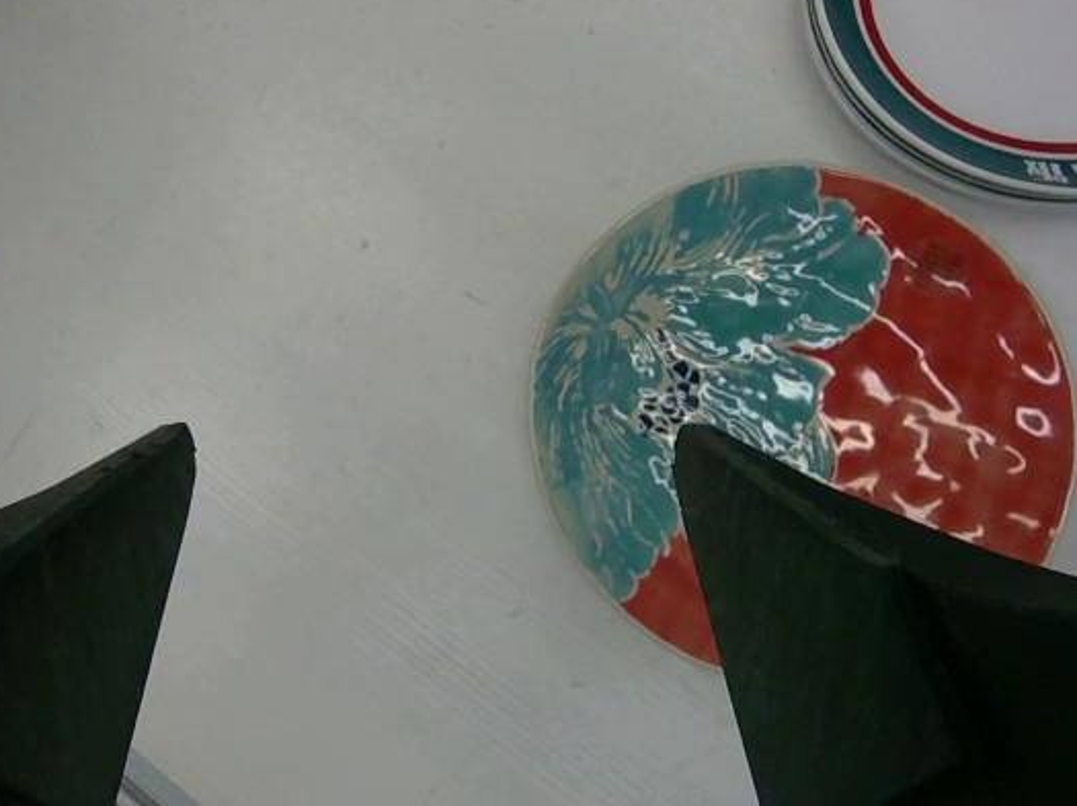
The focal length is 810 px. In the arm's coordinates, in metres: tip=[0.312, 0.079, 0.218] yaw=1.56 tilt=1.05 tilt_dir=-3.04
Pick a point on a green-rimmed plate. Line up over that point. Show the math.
Green-rimmed plate: pixel (985, 5)
Going straight down, the gripper lands at: (530, 467)
Error right in the picture ≈ 0.208 m
Error up in the picture ≈ 0.195 m
Picture right, in the arm's axes = (cos(yaw), sin(yaw)) = (cos(1.56), sin(1.56)) = (0.011, 1.000)
Picture up, in the arm's axes = (-sin(yaw), cos(yaw)) = (-1.000, 0.011)
Move = error right × picture right + error up × picture up = 0.208 × (0.011, 1.000) + 0.195 × (-1.000, 0.011) = (-0.193, 0.210) m
Goal = tip + move = (0.312, 0.079) + (-0.193, 0.210) = (0.119, 0.289) m
Distance to move = √((-0.193)² + 0.210²) = 0.285 m
Already lined up (within 0.02 m)? 0.285 ≥ 0.02, so no
